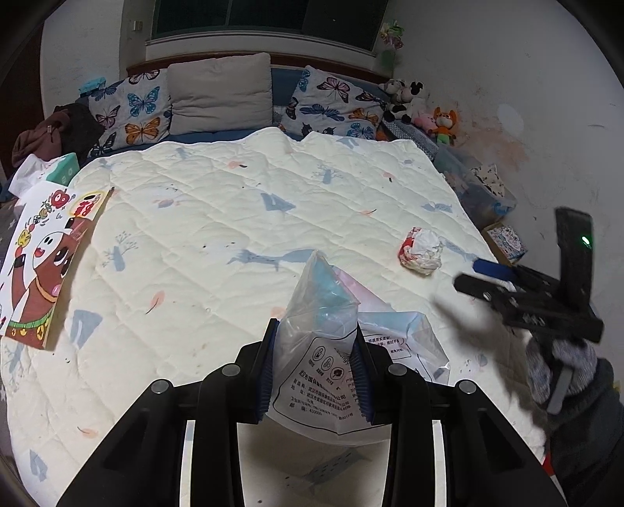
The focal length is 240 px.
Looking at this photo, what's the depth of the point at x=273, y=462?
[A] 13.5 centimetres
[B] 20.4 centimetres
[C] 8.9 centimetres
A
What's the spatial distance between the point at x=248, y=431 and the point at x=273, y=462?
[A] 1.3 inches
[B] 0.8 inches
A
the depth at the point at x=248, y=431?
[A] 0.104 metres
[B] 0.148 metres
B
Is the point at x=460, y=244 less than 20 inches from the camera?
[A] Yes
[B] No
A
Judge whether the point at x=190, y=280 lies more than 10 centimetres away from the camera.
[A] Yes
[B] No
A
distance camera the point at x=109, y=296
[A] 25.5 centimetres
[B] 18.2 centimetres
B
